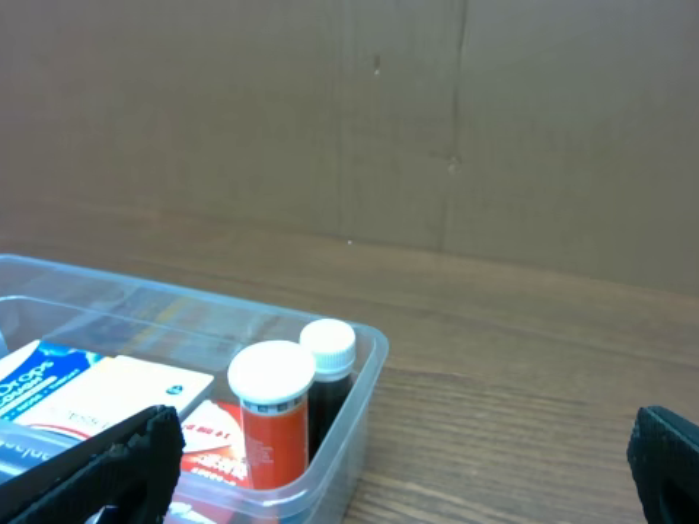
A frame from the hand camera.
Input: For the white cap at (x=326, y=335), what's the left/right correction for the gripper?
Output: left: 1.6 in
Input: Robot, how far forward along the approach axis is the white cap at (x=326, y=335) from your fingertips?
Output: 5.6 in
